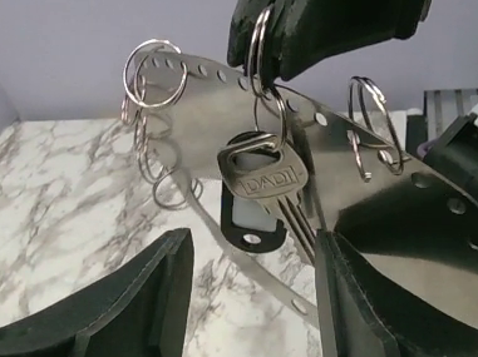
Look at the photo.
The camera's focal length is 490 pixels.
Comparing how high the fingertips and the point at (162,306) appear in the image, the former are higher.
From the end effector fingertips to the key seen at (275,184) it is 2 centimetres.
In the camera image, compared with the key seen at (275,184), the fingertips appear lower.
